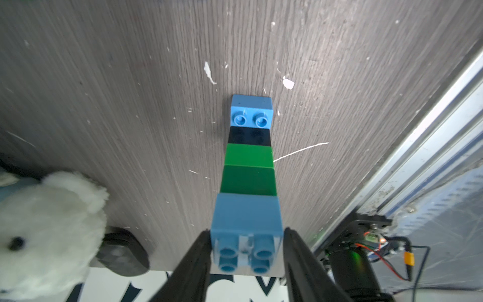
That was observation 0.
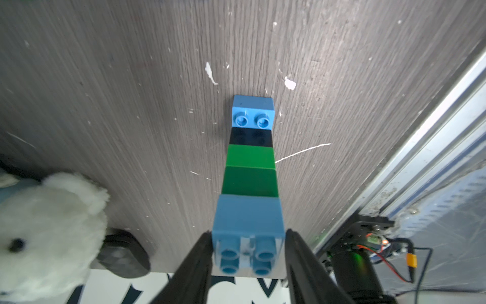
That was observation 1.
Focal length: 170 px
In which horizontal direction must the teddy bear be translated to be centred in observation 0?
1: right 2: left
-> 1: right
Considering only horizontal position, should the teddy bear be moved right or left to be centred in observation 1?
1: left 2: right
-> 2: right
